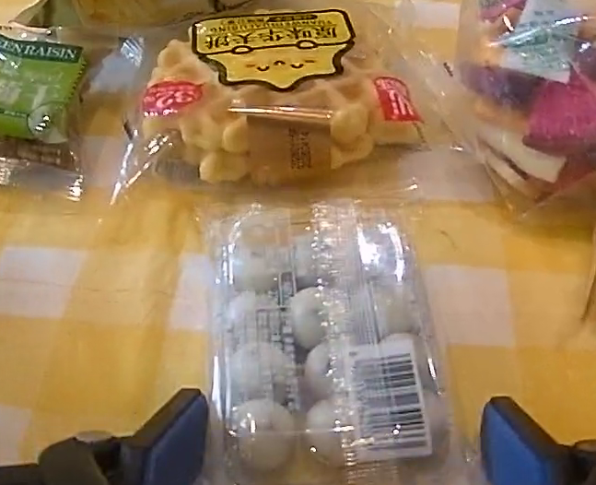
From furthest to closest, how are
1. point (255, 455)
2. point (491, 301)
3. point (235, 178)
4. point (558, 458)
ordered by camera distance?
point (235, 178)
point (491, 301)
point (255, 455)
point (558, 458)

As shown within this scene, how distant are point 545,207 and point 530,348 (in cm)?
4.3

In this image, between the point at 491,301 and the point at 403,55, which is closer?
the point at 491,301

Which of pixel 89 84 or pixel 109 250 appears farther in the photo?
pixel 89 84

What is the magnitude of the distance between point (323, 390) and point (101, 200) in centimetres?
11.0

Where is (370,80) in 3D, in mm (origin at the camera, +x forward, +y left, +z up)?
(204, -22, 49)

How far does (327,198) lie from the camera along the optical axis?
20.4 centimetres

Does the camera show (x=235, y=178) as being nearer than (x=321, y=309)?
No

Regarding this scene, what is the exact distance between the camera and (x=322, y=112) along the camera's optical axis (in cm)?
19.3

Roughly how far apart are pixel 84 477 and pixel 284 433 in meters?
0.050

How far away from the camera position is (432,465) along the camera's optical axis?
122 millimetres

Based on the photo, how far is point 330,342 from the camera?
5.62 inches

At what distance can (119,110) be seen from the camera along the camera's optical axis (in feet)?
0.779

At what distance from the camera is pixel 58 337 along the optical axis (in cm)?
17.5

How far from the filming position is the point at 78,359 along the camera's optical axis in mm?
170

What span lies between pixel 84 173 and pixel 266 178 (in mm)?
63

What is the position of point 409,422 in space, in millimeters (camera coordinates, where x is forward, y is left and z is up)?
(123, -20, -33)

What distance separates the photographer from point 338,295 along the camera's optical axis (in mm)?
158

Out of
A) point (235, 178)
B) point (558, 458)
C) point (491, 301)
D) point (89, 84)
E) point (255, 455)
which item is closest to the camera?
point (558, 458)

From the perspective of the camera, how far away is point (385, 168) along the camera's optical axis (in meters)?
0.212

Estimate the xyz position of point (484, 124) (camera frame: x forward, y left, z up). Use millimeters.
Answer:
(192, -53, 34)

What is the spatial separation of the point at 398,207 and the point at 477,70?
46 millimetres

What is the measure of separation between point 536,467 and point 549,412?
0.067m
